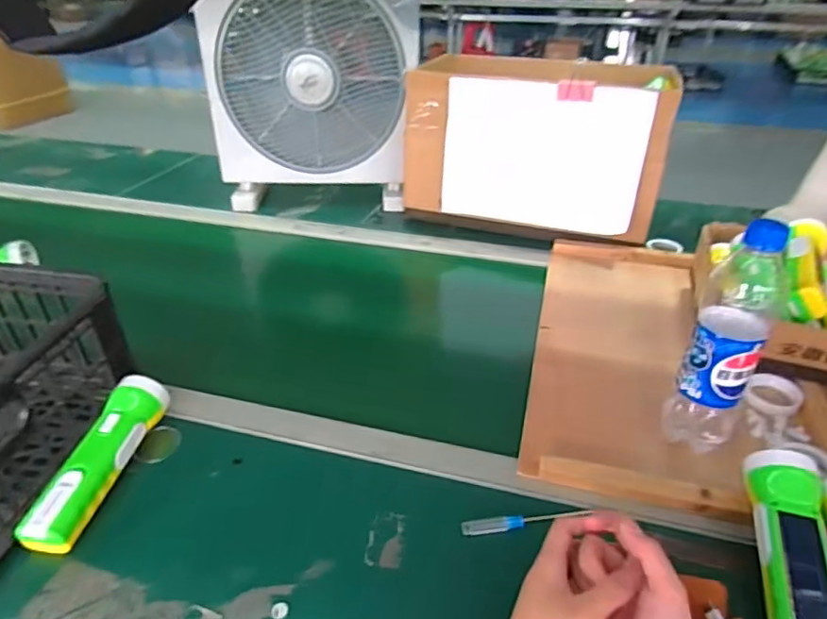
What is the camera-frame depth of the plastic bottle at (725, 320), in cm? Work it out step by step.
Edges: (772, 218), (693, 448)
Real span parallel to the image plane ≈ 21.9 cm
Apparent span = √((772 − 693)² + (448 − 218)²) = 243 px
Focal length ≈ 540 px
Depth = focal length × real span ÷ apparent span = 540 × 21.9 ÷ 243 = 48.7 cm
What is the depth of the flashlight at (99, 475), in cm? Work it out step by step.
Edges: (154, 380), (34, 551)
Real span parallel to the image plane ≈ 19.6 cm
Apparent span = √((154 − 34)² + (551 − 380)²) = 209 px
Depth = focal length × real span ÷ apparent span = 540 × 19.6 ÷ 209 = 50.6 cm
